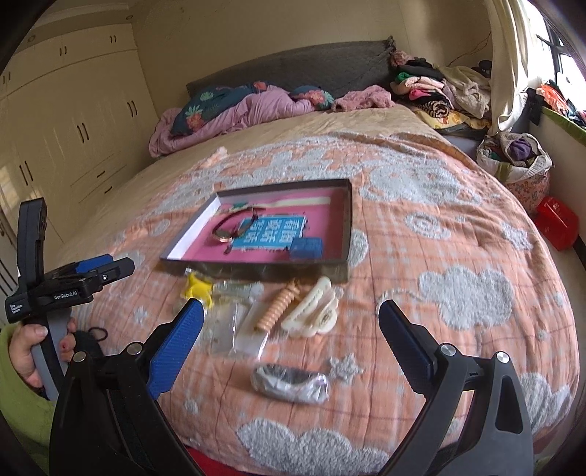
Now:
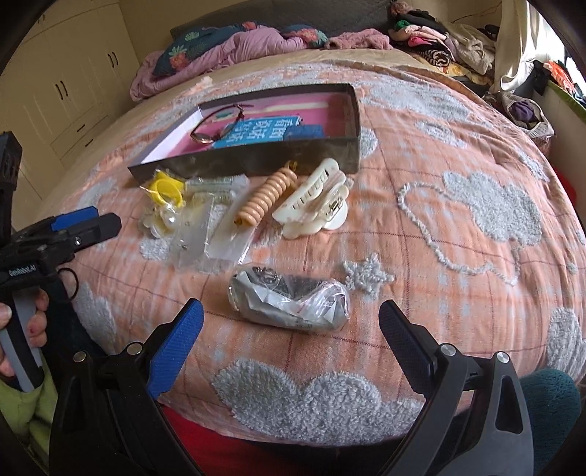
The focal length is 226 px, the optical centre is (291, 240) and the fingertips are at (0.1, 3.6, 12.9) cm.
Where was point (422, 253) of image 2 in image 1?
[387, 352]
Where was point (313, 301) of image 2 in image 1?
[305, 387]
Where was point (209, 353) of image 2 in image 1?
[236, 413]
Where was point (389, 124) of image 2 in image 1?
[381, 224]
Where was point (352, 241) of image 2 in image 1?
[337, 342]
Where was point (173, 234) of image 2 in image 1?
[205, 325]
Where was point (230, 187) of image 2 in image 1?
[249, 294]
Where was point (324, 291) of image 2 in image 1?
[313, 381]
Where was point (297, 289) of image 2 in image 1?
[295, 380]
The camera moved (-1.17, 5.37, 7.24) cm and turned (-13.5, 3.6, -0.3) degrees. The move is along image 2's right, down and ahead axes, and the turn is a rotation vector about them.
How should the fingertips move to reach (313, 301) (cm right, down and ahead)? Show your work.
Same point in image 1: (305, 387)
Lens distortion: too large to triangulate
Estimated depth ≈ 12.3 cm
Right of the camera = (x - centre x) · depth / focal length = (313 - 291) · 12.3 / 226 = 1.2 cm
Down from the camera = (y - centre y) · depth / focal length = (301 - 240) · 12.3 / 226 = 3.3 cm
Offset = (right, down, depth) - fingertips = (1.2, 3.3, 12.3) - (0.1, 3.6, 12.9) = (1.1, -0.3, -0.6) cm
Between the fingers? yes
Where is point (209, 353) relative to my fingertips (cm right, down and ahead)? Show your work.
Same point in image 1: (236, 413)
Lens distortion: too large to triangulate
Estimated depth ≈ 13.9 cm
Right of the camera ≈ -5.8 cm
Down from the camera ≈ 8.1 cm
Offset = (right, down, depth) - fingertips = (-5.8, 8.1, 13.9) - (0.1, 3.6, 12.9) = (-5.9, 4.5, 1.0) cm
Between the fingers? no
